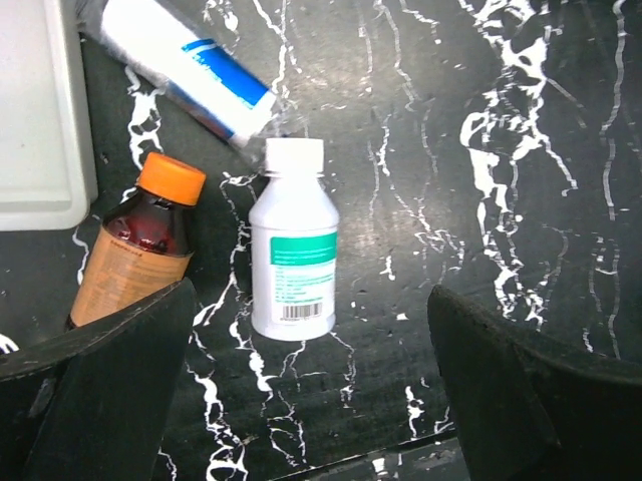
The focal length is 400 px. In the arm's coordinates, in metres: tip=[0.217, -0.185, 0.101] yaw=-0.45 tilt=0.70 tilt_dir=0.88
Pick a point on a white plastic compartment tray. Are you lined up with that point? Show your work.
White plastic compartment tray: at (47, 169)
Spot straight below the gripper: (294, 266)
Gap right in the picture ≈ -0.121 m
Gap up in the picture ≈ 0.046 m
Picture right, in the arm's axes = (cos(yaw), sin(yaw)) = (cos(-0.45), sin(-0.45)) = (0.900, -0.435)
Picture up, in the arm's axes = (-sin(yaw), cos(yaw)) = (0.435, 0.900)
Move = gap right × picture right + gap up × picture up = -0.121 × (0.900, -0.435) + 0.046 × (0.435, 0.900) = (-0.089, 0.094) m
New position = tip + move = (0.217, -0.185) + (-0.089, 0.094) = (0.128, -0.091) m
Length of the move = √((-0.089)² + 0.094²) = 0.129 m
Lined up (within 0.02 m)? 0.129 ≥ 0.02, so no
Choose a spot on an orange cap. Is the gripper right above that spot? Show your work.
Orange cap: at (171, 179)
Spot straight below the gripper: (294, 266)
Gap right in the picture ≈ -0.054 m
Gap up in the picture ≈ 0.041 m
Picture right, in the arm's axes = (cos(yaw), sin(yaw)) = (cos(-0.45), sin(-0.45)) = (0.900, -0.435)
Picture up, in the arm's axes = (-sin(yaw), cos(yaw)) = (0.435, 0.900)
Move = gap right × picture right + gap up × picture up = -0.054 × (0.900, -0.435) + 0.041 × (0.435, 0.900) = (-0.031, 0.060) m
New position = tip + move = (0.217, -0.185) + (-0.031, 0.060) = (0.186, -0.125) m
Length of the move = √((-0.031)² + 0.060²) = 0.068 m
Lined up (within 0.02 m)? 0.068 ≥ 0.02, so no
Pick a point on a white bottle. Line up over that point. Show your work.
White bottle: at (293, 215)
Spot straight below the gripper: (294, 266)
Gap right in the picture ≈ 0.000 m
Gap up in the picture ≈ 0.025 m
Picture right, in the arm's axes = (cos(yaw), sin(yaw)) = (cos(-0.45), sin(-0.45)) = (0.900, -0.435)
Picture up, in the arm's axes = (-sin(yaw), cos(yaw)) = (0.435, 0.900)
Move = gap right × picture right + gap up × picture up = 0.000 × (0.900, -0.435) + 0.025 × (0.435, 0.900) = (0.011, 0.023) m
New position = tip + move = (0.217, -0.185) + (0.011, 0.023) = (0.228, -0.162) m
Length of the move = √(0.011² + 0.023²) = 0.025 m
Lined up to begin with (within 0.02 m)? 0.025 ≥ 0.02, so no
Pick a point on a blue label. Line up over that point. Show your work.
Blue label: at (213, 57)
Spot straight below the gripper: (294, 266)
Gap right in the picture ≈ -0.034 m
Gap up in the picture ≈ 0.096 m
Picture right, in the arm's axes = (cos(yaw), sin(yaw)) = (cos(-0.45), sin(-0.45)) = (0.900, -0.435)
Picture up, in the arm's axes = (-sin(yaw), cos(yaw)) = (0.435, 0.900)
Move = gap right × picture right + gap up × picture up = -0.034 × (0.900, -0.435) + 0.096 × (0.435, 0.900) = (0.011, 0.101) m
New position = tip + move = (0.217, -0.185) + (0.011, 0.101) = (0.228, -0.084) m
Length of the move = √(0.011² + 0.101²) = 0.102 m
Lined up to begin with (within 0.02 m)? 0.102 ≥ 0.02, so no
